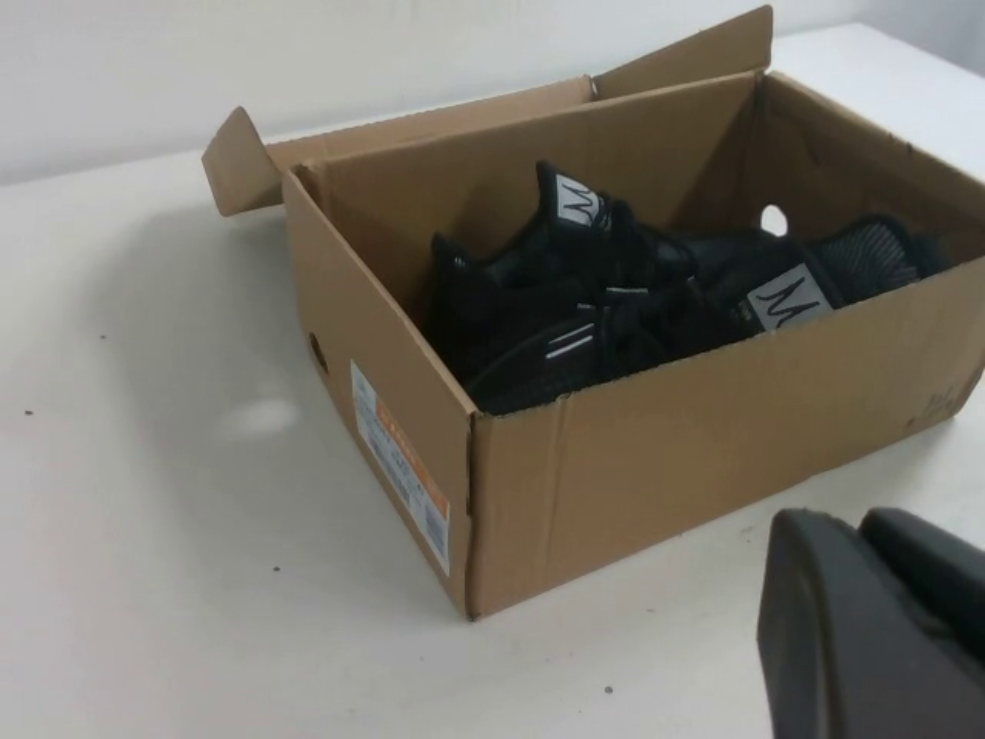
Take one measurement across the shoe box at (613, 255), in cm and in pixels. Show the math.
Actual size ≈ 33.4 cm
Edge pixels: (324, 379), (893, 137)
Apparent size = √((893 − 324)² + (379 − 137)²) = 618 px
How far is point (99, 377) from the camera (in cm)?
53.7
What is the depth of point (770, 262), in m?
0.483
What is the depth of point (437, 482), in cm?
38.3
